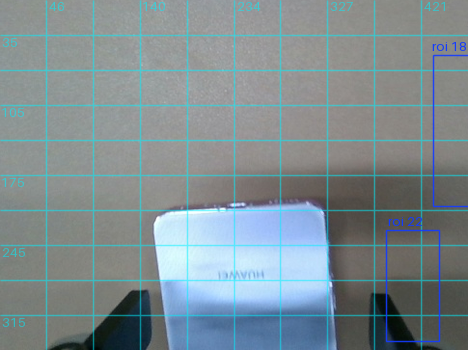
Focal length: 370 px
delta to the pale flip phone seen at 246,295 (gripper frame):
left 0.6 centimetres, up 0.7 centimetres and back 0.9 centimetres
